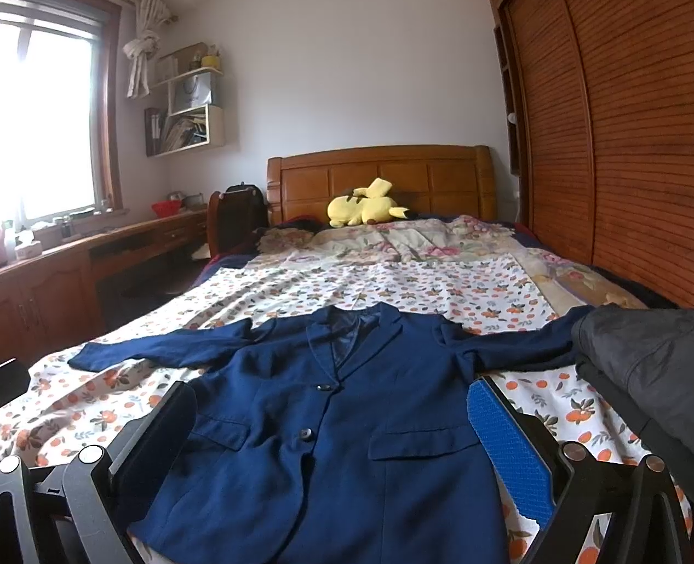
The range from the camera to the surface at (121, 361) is sixty-two centimetres.
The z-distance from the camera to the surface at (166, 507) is twenty-seven centimetres.
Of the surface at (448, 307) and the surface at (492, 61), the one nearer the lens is the surface at (448, 307).
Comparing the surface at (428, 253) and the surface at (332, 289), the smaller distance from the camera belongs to the surface at (332, 289).
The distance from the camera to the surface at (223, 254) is one hundred fifty-four centimetres.
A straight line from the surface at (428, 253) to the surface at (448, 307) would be sixty-eight centimetres long.
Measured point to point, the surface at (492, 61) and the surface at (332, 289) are two hundred two centimetres apart.
